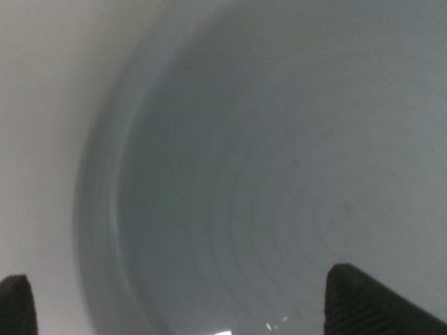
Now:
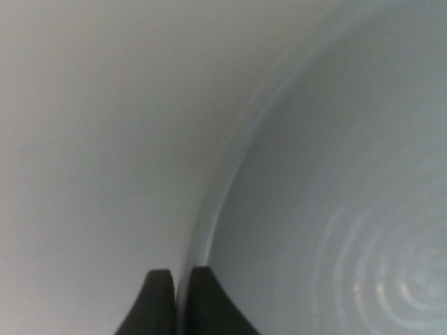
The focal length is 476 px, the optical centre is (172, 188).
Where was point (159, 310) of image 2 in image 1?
on the gripper
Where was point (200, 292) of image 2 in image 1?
on the gripper
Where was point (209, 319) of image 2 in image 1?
on the gripper
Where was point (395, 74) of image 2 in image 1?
out of view
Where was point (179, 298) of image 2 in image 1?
on the gripper
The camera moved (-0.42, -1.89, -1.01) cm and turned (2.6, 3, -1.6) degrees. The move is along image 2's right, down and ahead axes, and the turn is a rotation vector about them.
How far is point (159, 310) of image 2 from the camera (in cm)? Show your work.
In image 1: it moves with the camera, so can't triangulate
Depth by eye ≈ 9.5 cm
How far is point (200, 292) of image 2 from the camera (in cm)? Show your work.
In image 1: it moves with the camera, so can't triangulate
Depth by eye ≈ 10.2 cm
